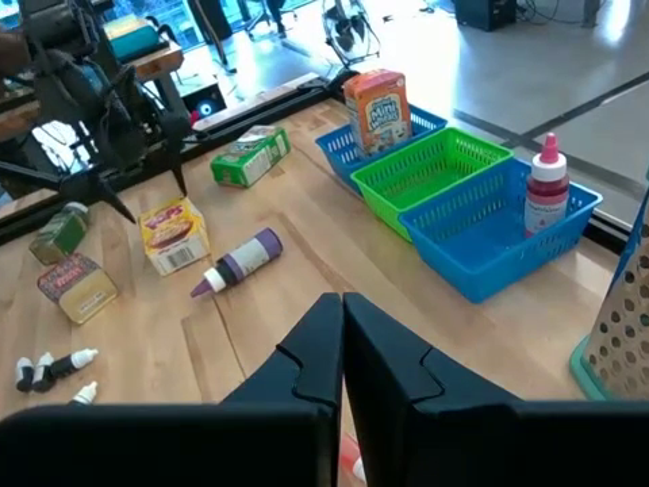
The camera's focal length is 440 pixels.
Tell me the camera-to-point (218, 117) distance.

917 mm.

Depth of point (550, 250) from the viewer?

414 mm.

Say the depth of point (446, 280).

445 mm.

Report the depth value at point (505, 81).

2625 mm.

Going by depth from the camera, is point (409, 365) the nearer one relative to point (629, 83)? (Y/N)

Y.

